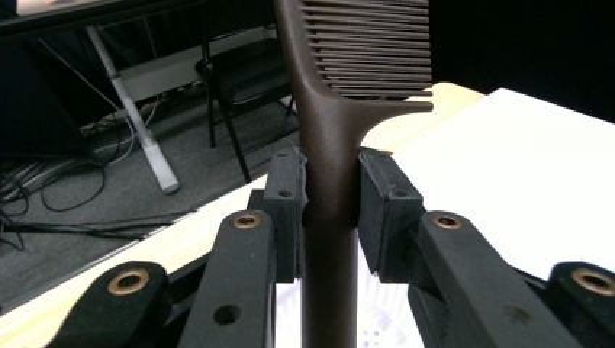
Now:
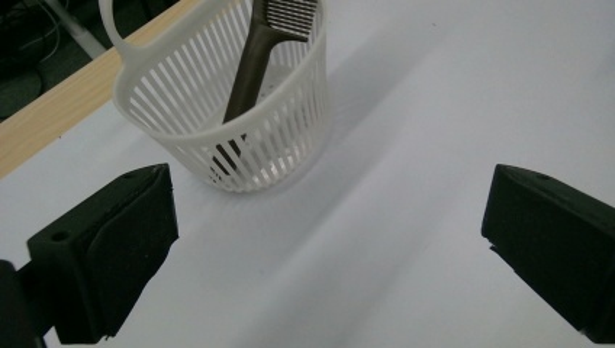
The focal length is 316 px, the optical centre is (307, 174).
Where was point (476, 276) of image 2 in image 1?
out of view
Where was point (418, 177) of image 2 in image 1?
out of view
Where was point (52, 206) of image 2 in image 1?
out of view
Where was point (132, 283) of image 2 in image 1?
on the gripper
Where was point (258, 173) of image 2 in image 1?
out of view
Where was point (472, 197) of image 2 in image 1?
out of view
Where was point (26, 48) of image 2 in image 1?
[102, 151]
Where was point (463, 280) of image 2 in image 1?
out of view
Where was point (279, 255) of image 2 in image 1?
out of view
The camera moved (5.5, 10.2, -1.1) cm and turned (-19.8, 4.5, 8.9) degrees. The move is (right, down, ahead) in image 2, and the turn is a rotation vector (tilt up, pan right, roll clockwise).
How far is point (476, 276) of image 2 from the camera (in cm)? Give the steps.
Same point in image 1: out of view, so can't triangulate
Depth by eye ~ 19.7 cm
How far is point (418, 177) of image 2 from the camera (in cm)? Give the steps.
Same point in image 1: out of view, so can't triangulate
Depth by eye ~ 23.0 cm
